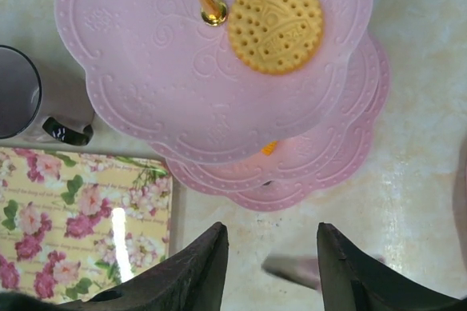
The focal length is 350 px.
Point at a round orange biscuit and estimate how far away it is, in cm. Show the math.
Location: (274, 23)
Edges: (228, 30), (322, 30)
Span in pixels = 322 - 228 = 94 px
True span ≈ 4.6 cm
Depth = focal length × true span / span in pixels = 350 × 4.6 / 94 = 17.1 cm
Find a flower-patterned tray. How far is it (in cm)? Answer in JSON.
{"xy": [57, 218], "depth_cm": 40.6}
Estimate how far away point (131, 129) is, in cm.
17.8
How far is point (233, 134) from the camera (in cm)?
17.9
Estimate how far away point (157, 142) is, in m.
0.179
